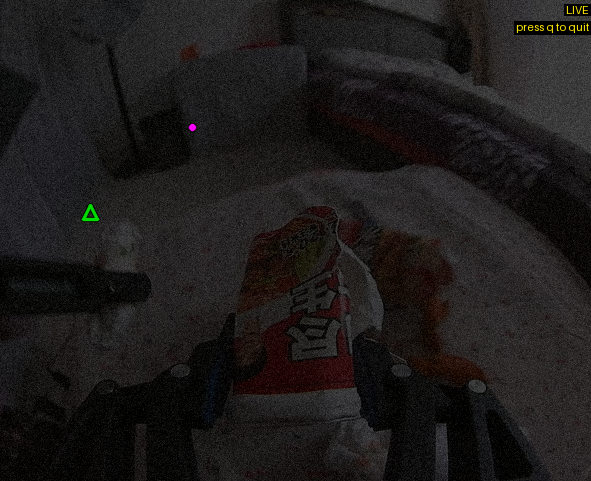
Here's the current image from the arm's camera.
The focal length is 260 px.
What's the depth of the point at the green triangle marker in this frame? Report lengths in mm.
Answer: 972 mm.
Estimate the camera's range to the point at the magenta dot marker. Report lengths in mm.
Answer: 1119 mm.
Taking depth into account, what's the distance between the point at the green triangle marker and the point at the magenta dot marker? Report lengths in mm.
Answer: 646 mm.
